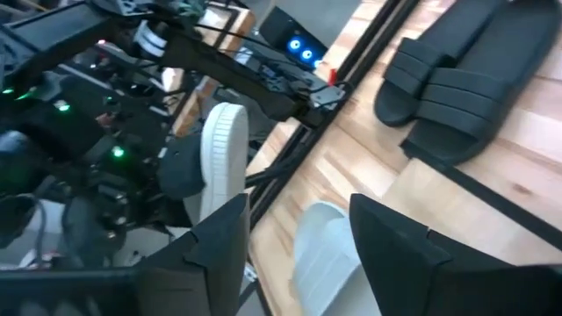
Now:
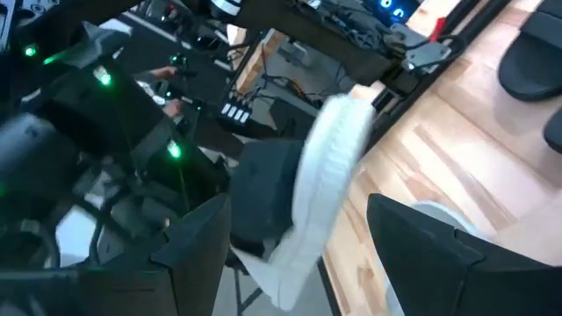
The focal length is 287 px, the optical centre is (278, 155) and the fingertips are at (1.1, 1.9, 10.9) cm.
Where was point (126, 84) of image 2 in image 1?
[78, 112]
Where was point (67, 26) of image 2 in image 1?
[34, 74]
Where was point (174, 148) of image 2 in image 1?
[117, 150]
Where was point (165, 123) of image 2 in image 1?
[108, 136]
